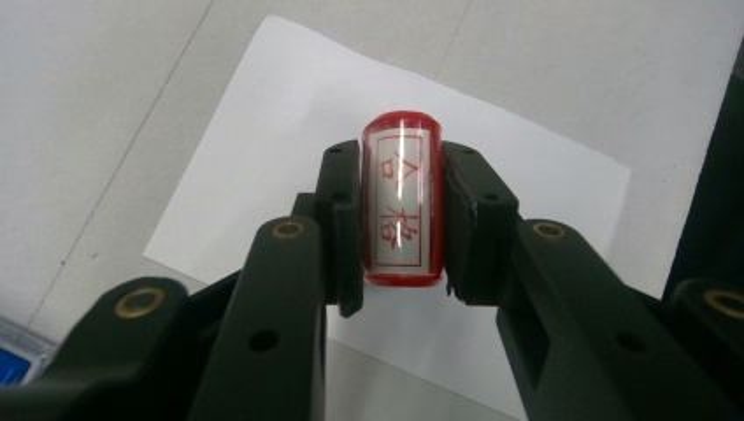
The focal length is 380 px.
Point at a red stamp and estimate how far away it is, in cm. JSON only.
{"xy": [399, 206], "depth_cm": 10.2}
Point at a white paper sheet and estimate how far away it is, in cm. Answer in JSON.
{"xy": [557, 174], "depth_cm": 14.4}
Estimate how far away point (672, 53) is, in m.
0.154
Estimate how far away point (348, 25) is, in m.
0.148
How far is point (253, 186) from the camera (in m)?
0.138
